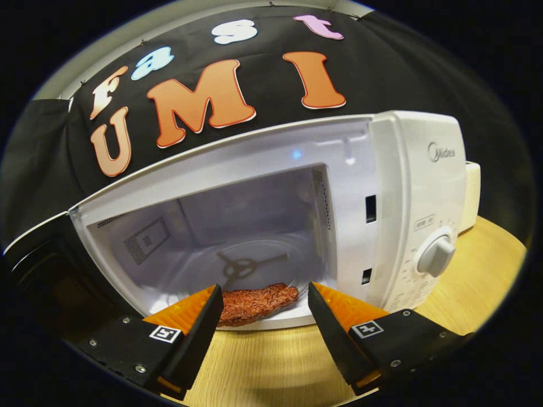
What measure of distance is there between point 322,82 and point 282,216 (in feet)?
1.702

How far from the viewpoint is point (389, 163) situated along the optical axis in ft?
0.317

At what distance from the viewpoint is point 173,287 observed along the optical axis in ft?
0.842

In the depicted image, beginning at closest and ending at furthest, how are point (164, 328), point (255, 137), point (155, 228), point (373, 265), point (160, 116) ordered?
point (164, 328)
point (255, 137)
point (373, 265)
point (155, 228)
point (160, 116)

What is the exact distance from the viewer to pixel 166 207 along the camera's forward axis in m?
0.355

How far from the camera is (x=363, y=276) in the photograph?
149 mm

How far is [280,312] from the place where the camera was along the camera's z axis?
18.3 cm

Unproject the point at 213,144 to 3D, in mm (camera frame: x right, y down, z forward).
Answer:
(-38, -44, 109)

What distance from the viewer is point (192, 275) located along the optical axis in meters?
0.296

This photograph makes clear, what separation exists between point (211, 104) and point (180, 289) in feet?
1.868

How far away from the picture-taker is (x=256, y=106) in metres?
0.482

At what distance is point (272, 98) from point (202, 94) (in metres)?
0.231

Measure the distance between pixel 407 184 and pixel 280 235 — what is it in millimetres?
317

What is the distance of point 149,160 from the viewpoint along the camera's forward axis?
0.513 m

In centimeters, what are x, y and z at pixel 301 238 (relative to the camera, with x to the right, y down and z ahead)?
(6.1, 8.1, 35.8)

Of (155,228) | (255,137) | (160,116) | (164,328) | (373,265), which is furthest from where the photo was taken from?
(160,116)

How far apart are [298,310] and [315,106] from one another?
59.1 centimetres

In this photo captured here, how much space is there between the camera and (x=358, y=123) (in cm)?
10.2

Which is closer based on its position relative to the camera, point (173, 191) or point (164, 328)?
point (164, 328)

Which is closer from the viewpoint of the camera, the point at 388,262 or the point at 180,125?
the point at 388,262

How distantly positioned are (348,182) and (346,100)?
56.2 centimetres

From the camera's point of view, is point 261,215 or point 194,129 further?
point 194,129

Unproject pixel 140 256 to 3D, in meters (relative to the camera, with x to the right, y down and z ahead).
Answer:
(-0.223, 0.102, 0.237)
